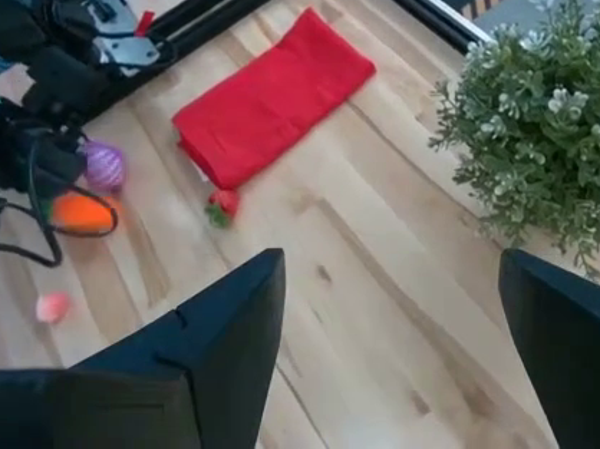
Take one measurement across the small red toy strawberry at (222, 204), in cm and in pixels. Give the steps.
Actual size ≈ 3.9 cm
Edge pixels: (217, 226), (226, 190)
Size in the image = √((226 - 217)² + (226 - 190)²) = 37 px
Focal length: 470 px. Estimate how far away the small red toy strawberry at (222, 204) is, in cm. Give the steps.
Depth = focal length × actual size / size in the image = 470 × 3.9 / 37 = 49.5 cm
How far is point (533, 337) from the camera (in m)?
0.091
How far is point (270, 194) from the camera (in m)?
0.507
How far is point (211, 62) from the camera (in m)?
0.615
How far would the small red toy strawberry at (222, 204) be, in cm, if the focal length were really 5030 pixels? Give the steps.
Depth = focal length × actual size / size in the image = 5030 × 3.9 / 37 = 530.2 cm
